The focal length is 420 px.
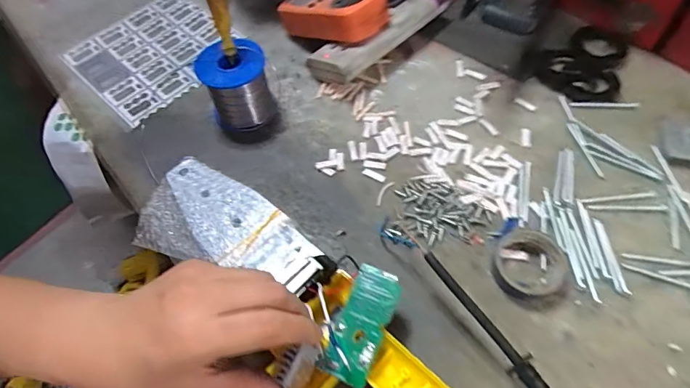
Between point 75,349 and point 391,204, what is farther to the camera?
point 391,204

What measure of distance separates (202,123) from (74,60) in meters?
0.201

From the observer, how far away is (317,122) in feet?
1.396

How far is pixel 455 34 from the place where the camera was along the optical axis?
1.654 ft

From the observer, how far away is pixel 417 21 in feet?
1.523

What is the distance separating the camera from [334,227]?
358 millimetres

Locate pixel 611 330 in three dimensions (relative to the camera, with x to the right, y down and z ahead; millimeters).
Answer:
(197, 101, 307)

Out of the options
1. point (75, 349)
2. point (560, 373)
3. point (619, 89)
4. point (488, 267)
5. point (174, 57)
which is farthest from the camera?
point (174, 57)

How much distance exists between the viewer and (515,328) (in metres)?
0.312

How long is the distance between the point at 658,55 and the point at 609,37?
5.5 cm

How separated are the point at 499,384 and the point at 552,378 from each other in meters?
0.038

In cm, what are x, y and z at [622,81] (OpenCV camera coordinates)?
(28.7, -11.6, 42.9)

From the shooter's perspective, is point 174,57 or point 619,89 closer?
point 619,89

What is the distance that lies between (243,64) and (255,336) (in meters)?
0.257

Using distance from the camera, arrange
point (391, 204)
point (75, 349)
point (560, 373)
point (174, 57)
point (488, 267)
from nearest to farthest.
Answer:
1. point (75, 349)
2. point (560, 373)
3. point (488, 267)
4. point (391, 204)
5. point (174, 57)

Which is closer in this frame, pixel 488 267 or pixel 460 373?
pixel 460 373

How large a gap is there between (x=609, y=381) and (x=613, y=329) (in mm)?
38

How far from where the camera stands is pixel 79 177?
0.453 metres

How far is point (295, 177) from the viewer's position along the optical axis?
38.8 cm

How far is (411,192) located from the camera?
0.373 metres

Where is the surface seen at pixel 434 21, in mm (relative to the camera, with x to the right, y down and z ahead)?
(105, -201, 485)

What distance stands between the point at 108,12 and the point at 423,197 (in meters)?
0.474

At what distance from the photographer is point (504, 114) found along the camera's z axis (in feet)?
1.387
